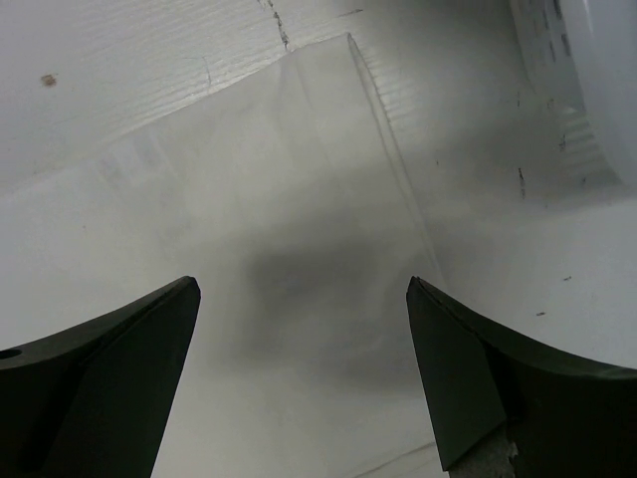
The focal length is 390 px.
1. Are the camera and pixel [450, 459] separated by more than 0.051 metres?
yes
2. What's the range from the camera to pixel [536, 266]? No need to be exact.
about 0.19 metres
3. pixel [465, 330] further from lens than pixel [265, 385]
no
4. Tell me the distance from the viewpoint to pixel [482, 318]. No need to be exact.
about 0.10 metres
5. Check whether the distance from the camera to pixel [342, 236] is below 0.1 metres.
no
6. What's the length of the vector from pixel [482, 318] to pixel [374, 184]? No need to be exact.
about 0.10 metres
